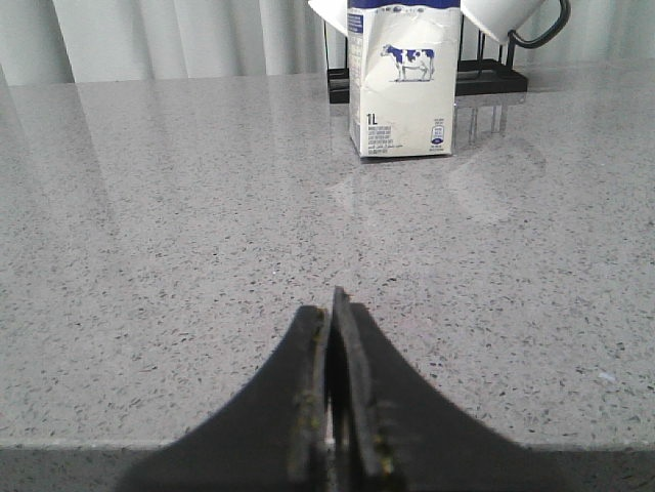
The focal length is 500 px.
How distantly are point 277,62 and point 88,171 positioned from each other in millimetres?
394

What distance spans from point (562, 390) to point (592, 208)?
0.164 m

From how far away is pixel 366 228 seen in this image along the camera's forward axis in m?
0.308

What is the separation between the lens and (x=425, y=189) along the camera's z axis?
0.355 metres

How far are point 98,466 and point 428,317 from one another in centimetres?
14.3

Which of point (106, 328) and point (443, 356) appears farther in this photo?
point (106, 328)

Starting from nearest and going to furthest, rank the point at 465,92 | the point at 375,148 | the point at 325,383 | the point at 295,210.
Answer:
the point at 325,383, the point at 295,210, the point at 375,148, the point at 465,92

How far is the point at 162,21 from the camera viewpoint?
72.8 centimetres

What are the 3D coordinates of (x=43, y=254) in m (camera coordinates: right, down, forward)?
(-0.170, 0.019, 0.301)

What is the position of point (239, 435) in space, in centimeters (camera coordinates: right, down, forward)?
(-1.1, 2.7, 6.5)

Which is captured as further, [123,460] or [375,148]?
[375,148]

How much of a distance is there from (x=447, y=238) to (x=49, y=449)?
21.5 cm

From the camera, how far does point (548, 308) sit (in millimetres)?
231

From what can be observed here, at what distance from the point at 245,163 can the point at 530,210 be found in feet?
0.744

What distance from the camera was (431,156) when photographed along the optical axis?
41.1 centimetres

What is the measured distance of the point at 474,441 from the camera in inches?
2.56

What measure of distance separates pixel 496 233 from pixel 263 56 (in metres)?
0.560

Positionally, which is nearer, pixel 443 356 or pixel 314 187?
pixel 443 356

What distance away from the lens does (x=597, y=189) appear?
0.340 metres

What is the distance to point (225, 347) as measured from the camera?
0.218 meters

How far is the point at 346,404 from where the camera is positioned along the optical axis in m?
0.090

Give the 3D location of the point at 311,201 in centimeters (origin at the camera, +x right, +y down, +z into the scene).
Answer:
(-1.2, -1.5, 34.7)

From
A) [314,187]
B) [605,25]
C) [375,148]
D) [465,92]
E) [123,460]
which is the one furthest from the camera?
[605,25]
